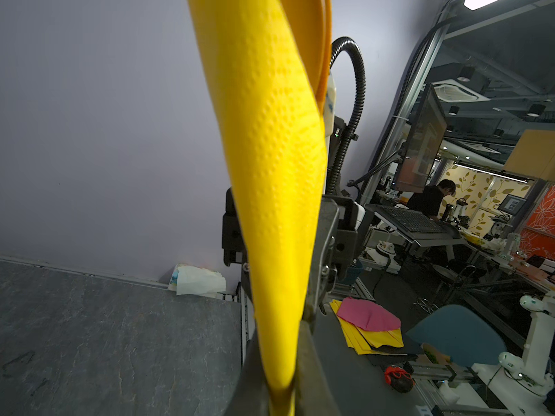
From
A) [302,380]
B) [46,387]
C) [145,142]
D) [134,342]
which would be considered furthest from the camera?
[145,142]

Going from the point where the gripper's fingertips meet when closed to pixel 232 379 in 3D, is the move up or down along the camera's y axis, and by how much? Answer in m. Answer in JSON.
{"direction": "down", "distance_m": 0.303}

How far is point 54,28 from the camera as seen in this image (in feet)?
1.640

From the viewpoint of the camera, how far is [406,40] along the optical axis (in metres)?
0.621

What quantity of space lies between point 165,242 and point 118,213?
0.480ft

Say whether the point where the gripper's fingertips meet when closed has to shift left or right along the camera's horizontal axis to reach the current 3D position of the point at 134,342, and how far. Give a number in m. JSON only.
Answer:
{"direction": "left", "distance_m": 0.313}

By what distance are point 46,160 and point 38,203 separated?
115 mm

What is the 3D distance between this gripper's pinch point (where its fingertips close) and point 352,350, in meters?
0.737

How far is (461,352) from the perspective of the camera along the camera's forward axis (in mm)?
1166

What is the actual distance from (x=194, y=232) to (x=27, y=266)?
40.8 centimetres

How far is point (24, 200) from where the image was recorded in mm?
601

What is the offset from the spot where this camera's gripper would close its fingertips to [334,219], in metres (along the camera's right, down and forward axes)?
(0.037, -0.043, 0.051)

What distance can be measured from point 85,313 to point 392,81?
3.114 feet

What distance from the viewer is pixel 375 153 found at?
711mm

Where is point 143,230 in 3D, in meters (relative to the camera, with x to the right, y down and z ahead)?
(-0.388, 0.060, 0.675)

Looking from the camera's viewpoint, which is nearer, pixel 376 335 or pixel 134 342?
pixel 134 342

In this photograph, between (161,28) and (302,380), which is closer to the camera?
(302,380)

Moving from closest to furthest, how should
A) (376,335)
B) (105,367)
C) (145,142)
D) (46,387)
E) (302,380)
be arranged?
(302,380)
(46,387)
(105,367)
(145,142)
(376,335)

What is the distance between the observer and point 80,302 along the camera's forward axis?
1.820 feet

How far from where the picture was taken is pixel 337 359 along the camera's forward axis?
0.656 metres

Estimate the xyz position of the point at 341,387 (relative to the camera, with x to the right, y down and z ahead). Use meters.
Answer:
(0.159, 0.416, 0.588)

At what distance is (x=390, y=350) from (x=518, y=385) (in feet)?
1.203

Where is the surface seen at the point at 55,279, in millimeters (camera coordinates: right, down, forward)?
(-555, 167, 583)

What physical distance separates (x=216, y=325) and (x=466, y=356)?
4.117 feet

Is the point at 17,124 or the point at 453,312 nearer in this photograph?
the point at 17,124

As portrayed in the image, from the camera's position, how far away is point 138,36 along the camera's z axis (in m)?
0.528

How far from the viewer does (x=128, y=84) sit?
557 mm
